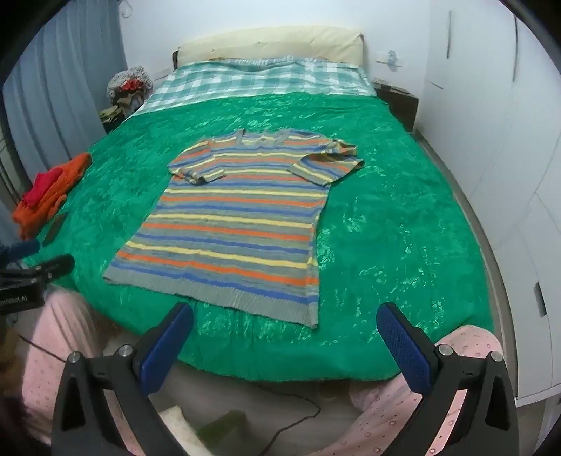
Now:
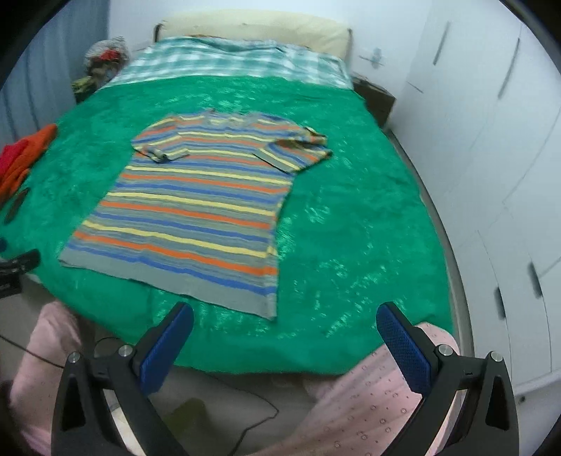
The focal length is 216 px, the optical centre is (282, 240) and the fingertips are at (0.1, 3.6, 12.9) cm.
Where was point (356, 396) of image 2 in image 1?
[400, 403]
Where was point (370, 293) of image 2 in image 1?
[409, 297]
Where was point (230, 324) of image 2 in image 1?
[273, 333]
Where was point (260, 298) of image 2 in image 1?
[303, 308]
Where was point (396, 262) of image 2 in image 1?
[433, 265]
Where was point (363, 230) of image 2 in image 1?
[400, 235]
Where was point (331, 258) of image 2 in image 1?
[370, 265]
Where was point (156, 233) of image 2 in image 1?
[199, 250]
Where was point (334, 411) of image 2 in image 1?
[377, 419]
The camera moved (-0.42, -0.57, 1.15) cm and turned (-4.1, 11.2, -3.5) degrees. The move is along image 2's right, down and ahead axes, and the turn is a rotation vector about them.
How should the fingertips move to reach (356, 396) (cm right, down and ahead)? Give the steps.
Same point in image 1: (400, 403)
Lens distortion: too large to triangulate
Depth by eye ≈ 19.0 cm
Right of the camera ≈ 8.5 cm
Down from the camera ≈ 17.8 cm
From the fingertips = (right, down, depth) − fingertips = (8.5, 17.8, 19.0) − (0.1, 3.6, 12.9) = (8.4, 14.2, 6.1) cm
Between the fingers? no
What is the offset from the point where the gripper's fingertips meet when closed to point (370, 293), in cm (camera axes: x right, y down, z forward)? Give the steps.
Same point in image 1: (409, 297)
Lens distortion: too large to triangulate
Depth by eye ≈ 28.9 cm
Right of the camera ≈ 12.8 cm
Down from the camera ≈ 7.6 cm
From the fingertips = (right, down, depth) − fingertips = (12.8, 7.6, 28.9) − (0.1, 3.6, 12.9) = (12.7, 4.0, 16.0) cm
Between the fingers? no
